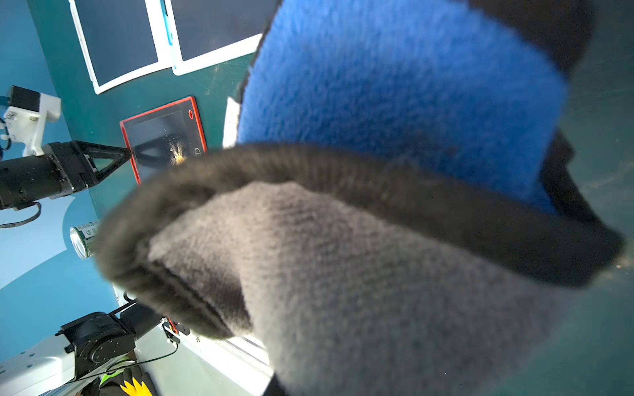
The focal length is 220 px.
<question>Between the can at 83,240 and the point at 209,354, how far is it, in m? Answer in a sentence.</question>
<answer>From the point at 209,354 to the can at 83,240 it is 0.37 m.</answer>
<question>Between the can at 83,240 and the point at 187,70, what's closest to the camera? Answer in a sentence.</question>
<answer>Of the can at 83,240 and the point at 187,70, the camera is closer to the point at 187,70.</answer>
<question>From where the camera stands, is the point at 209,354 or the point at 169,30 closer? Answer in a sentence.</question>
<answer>For the point at 209,354 versus the point at 169,30, closer to the camera is the point at 169,30.</answer>
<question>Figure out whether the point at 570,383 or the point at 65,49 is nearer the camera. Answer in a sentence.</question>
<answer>Comparing the point at 65,49 with the point at 570,383, the nearer to the camera is the point at 570,383.</answer>
